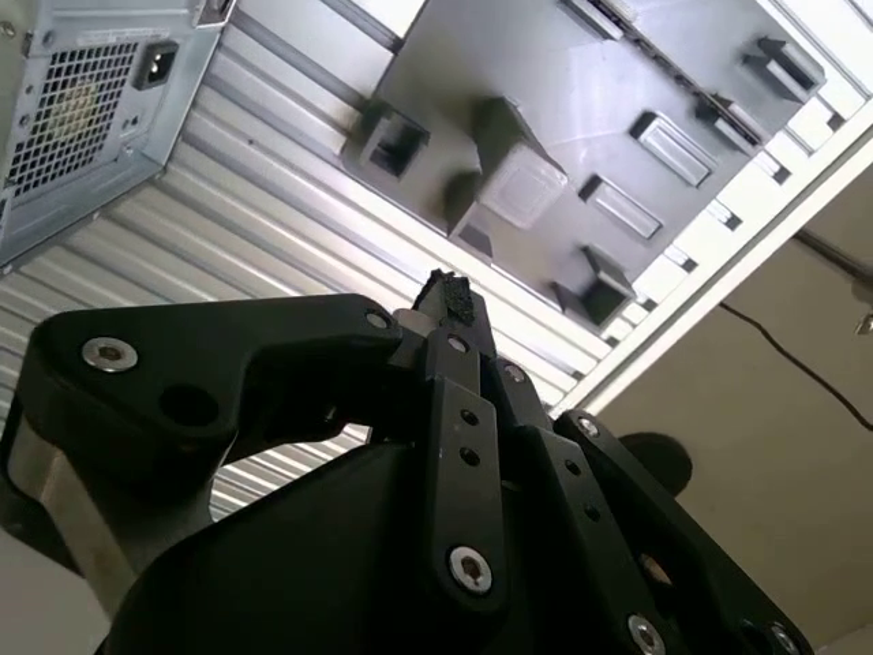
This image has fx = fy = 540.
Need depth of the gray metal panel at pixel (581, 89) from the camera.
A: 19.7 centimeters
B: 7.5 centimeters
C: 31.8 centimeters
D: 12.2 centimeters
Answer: C
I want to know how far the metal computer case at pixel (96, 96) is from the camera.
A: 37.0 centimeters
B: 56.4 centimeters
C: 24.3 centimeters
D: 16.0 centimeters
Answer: C
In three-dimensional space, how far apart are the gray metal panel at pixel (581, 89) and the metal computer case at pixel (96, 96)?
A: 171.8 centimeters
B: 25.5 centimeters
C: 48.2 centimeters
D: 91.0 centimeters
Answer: B
